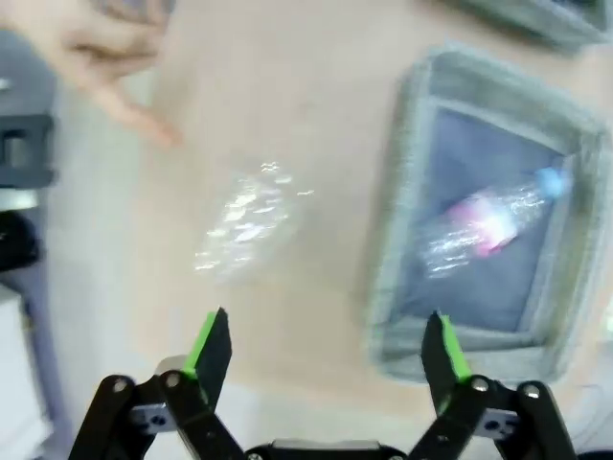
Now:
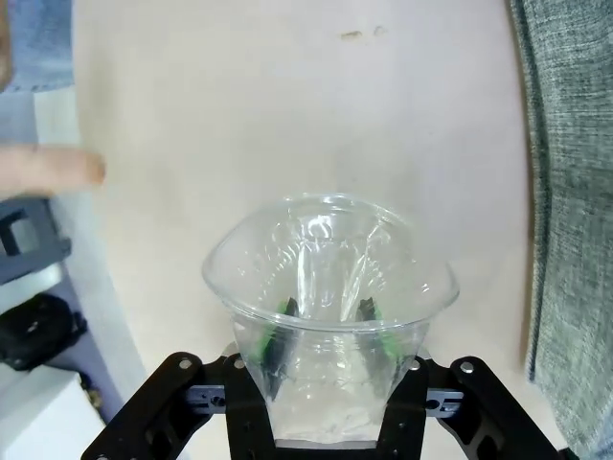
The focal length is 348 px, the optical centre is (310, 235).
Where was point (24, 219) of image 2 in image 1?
[23, 139]
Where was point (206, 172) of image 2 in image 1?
[215, 145]
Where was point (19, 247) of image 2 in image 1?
[11, 161]
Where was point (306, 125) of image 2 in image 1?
[271, 139]
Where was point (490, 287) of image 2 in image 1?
[343, 253]
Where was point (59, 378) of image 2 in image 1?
[3, 293]
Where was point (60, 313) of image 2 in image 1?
[24, 235]
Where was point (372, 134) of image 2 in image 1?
[301, 153]
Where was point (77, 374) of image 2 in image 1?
[19, 296]
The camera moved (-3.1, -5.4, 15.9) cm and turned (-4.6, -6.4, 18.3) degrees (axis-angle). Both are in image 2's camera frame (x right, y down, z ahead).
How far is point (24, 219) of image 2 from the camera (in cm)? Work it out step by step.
Match in image 1: (23, 139)
Lens distortion: too large to triangulate
Depth ≈ 107.9 cm
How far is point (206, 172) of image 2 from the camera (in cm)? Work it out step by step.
Match in image 1: (215, 145)
Lens distortion: small
Without the rotation = (215, 145) rotated by (4.6, 6.4, -18.3) degrees = (226, 146)
Parallax in y = 146 - 172 = -26 px
Pixels from centre = 146 - 235 = -89 px
Depth = (focal length × move down - pixels from centre × move ahead) / parallax = (348 × (-5.4) - (-89) × 15.9) / (-26) = (-1879.2 - (-1415.1)) / (-26) = -464.1 / (-26) = 17.9 cm
